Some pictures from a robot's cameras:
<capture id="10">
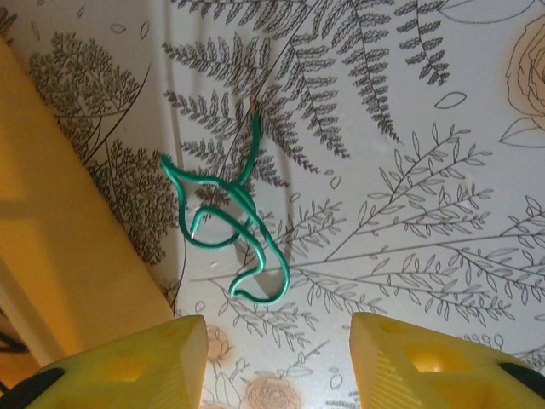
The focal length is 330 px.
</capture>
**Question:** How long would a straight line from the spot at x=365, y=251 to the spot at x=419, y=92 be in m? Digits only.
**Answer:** 0.059

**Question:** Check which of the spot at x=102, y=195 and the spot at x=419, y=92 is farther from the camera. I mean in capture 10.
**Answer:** spot at x=102, y=195

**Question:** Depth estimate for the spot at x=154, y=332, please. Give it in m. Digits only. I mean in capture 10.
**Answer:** 0.079

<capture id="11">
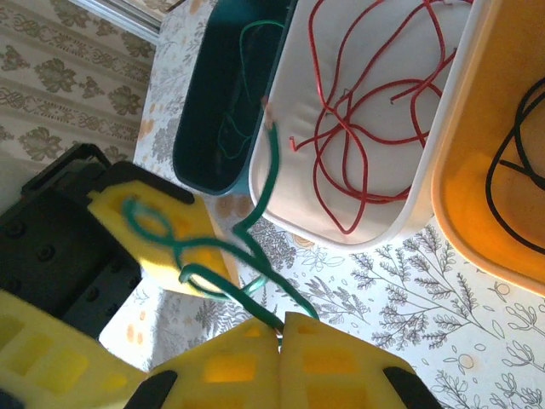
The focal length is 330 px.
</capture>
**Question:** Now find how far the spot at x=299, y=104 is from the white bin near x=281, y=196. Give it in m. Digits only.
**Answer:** 0.093

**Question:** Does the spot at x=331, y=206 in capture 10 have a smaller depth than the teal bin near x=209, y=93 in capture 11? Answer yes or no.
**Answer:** yes

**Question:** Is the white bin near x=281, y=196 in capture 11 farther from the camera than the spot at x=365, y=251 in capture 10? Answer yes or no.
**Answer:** yes

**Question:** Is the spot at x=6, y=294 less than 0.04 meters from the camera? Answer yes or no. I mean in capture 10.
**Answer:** no

